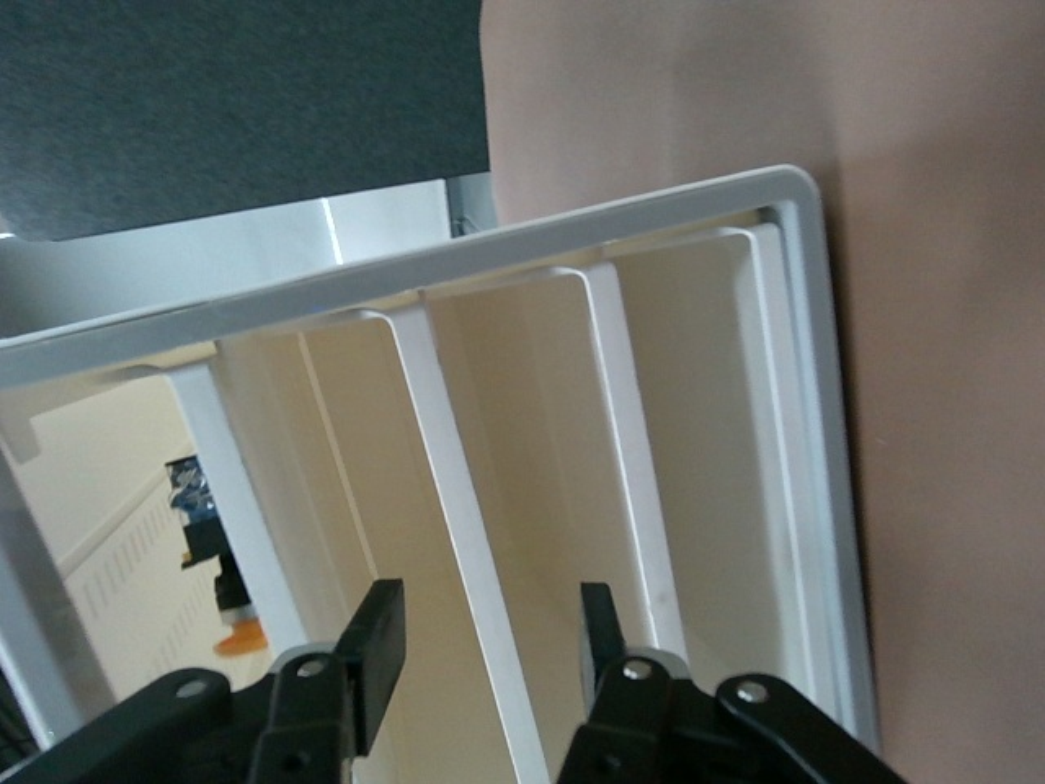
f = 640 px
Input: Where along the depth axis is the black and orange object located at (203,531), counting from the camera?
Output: About 23.3 cm.
